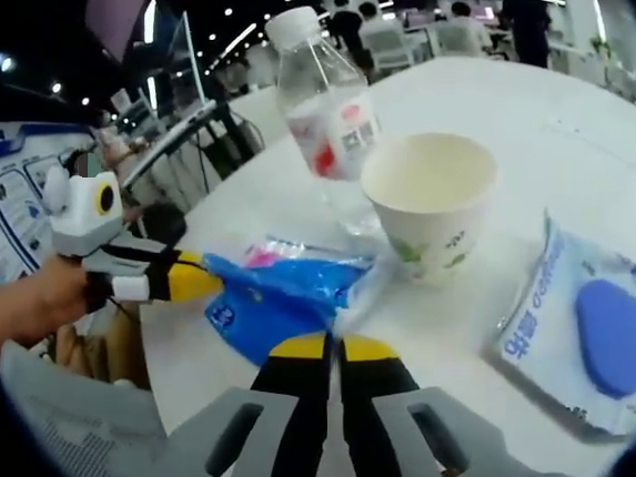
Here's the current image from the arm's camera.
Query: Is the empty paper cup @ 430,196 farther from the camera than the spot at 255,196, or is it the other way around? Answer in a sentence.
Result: Between the empty paper cup @ 430,196 and the spot at 255,196, the one lying at greater depth is the spot at 255,196.
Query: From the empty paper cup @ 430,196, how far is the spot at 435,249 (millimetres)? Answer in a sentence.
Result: The actual distance between the empty paper cup @ 430,196 and the spot at 435,249 is close to 29 millimetres.
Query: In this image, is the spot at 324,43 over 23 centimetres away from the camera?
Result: nope
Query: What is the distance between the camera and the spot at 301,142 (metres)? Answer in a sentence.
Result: The depth of the spot at 301,142 is 0.147 metres.
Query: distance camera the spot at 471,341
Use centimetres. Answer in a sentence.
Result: Looking through the camera, the spot at 471,341 is about 10.7 centimetres away.
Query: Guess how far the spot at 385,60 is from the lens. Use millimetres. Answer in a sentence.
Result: The spot at 385,60 has a depth from the camera of 1994 millimetres.
